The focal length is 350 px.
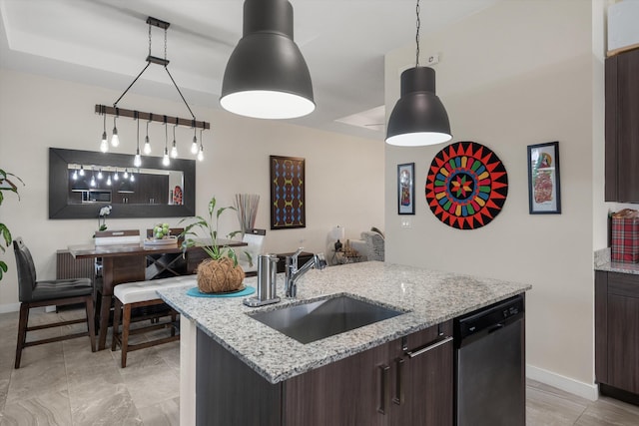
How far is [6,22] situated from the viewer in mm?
3189

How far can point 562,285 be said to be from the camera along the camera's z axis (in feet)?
8.06

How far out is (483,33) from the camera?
2.88 m

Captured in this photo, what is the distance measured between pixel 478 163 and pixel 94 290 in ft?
12.3

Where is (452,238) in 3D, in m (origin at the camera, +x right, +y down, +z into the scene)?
(1.19, 0.23, 3.11)

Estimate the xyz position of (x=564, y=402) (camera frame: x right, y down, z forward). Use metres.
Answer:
(1.62, 1.25, 2.30)

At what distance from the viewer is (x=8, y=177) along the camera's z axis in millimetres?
4008

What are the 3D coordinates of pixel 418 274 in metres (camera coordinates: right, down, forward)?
(0.61, 0.38, 2.13)

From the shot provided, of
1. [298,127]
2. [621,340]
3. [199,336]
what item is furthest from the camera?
[298,127]

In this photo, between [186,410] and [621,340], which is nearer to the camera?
[186,410]

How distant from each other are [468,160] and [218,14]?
8.40 ft

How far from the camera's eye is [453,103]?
3.08 m

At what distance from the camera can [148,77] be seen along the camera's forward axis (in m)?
4.21

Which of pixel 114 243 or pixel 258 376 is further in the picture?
pixel 114 243

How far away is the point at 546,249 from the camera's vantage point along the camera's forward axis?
2.53 m

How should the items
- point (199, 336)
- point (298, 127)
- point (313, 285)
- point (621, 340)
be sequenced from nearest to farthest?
point (199, 336) < point (313, 285) < point (621, 340) < point (298, 127)

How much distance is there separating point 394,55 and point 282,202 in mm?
3373

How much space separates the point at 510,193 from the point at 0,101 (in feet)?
17.6

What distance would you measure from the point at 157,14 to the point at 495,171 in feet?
10.6

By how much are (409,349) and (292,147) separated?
18.1ft

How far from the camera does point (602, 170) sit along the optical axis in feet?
8.07

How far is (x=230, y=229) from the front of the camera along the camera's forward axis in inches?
220

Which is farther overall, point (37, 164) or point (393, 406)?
point (37, 164)
